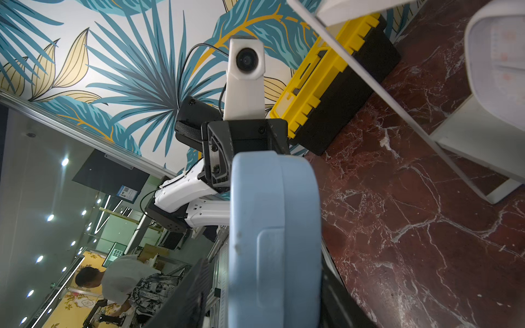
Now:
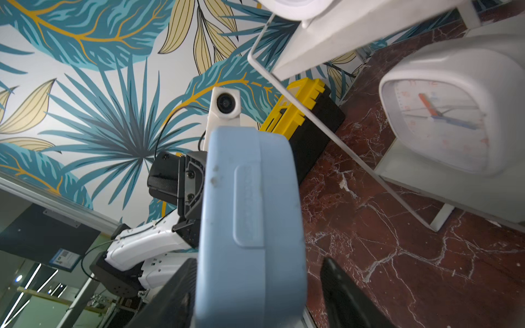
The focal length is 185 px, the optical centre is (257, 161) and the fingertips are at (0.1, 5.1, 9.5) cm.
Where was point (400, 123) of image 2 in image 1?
[485, 77]
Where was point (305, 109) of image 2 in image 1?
[347, 55]
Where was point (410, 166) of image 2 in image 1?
[483, 136]
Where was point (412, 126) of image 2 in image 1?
[504, 81]
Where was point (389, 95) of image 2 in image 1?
[481, 37]
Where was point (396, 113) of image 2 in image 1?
[483, 63]
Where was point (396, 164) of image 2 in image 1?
[463, 131]
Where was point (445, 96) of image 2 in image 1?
out of view
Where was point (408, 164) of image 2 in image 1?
[482, 134]
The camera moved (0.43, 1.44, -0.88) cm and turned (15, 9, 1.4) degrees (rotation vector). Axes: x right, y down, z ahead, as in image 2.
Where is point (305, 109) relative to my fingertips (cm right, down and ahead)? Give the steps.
Same point in image 1: (347, 55)
Lens distortion: small, but non-square pixels can throw off triangulation
Depth by eye ≈ 18.0 cm
Right of the camera ≈ 4.6 cm
Down from the camera ≈ -4.7 cm
Offset = (right, down, depth) − fingertips = (4.6, -4.7, 18.0) − (0.1, 5.1, 9.5) = (4.5, -9.8, 8.5) cm
Is that point where the fingertips would close? no
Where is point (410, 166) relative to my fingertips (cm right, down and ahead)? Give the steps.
Same point in image 1: (483, 136)
Lens distortion: small, but non-square pixels can throw off triangulation
Depth by eye ≈ 20.0 cm
Right of the camera = (x − centre x) × depth ÷ focal length = (410 − 257) × 20.0 ÷ 185 = 16.5 cm
Down from the camera = (y − centre y) × depth ÷ focal length = (166 − 161) × 20.0 ÷ 185 = 0.5 cm
Offset = (right, down, depth) − fingertips = (16.5, 0.5, 20.0) − (0.1, 5.1, 9.5) = (16.4, -4.6, 10.5) cm
Is that point where the fingertips would close? no
